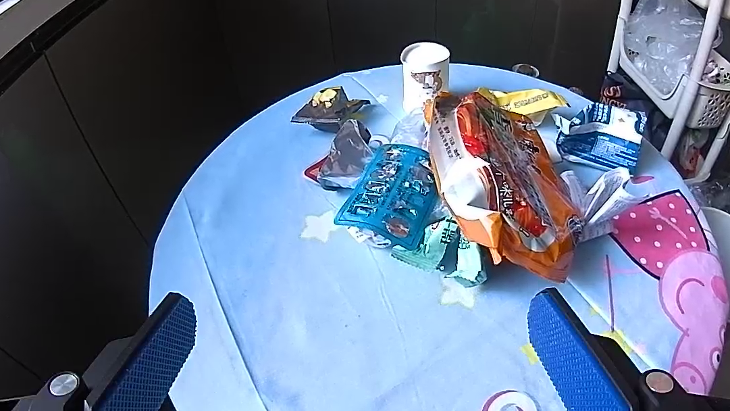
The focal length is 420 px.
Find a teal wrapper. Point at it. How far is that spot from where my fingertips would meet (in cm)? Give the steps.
Where the fingertips would meet: at (364, 291), depth ≈ 13.1 cm
Teal wrapper: at (383, 197), depth ≈ 32.1 cm
Forward = object depth - fingertip depth = 32.1 - 13.1 = 19.0 cm
Right of the fingertips ≈ 1.5 cm
Down from the fingertips ≈ -2.4 cm
Straight-line distance = √(forward² + right² + down²) = √(19.0² + 1.5² + (-2.4)²) = 19.2 cm
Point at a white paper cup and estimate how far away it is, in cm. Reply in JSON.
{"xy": [425, 75], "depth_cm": 42.2}
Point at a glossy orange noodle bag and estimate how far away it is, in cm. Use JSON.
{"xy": [505, 183], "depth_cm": 26.8}
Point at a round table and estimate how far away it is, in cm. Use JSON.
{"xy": [309, 372], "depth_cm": 27.3}
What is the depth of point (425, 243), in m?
0.304
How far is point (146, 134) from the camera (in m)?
0.726
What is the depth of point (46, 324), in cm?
41.4
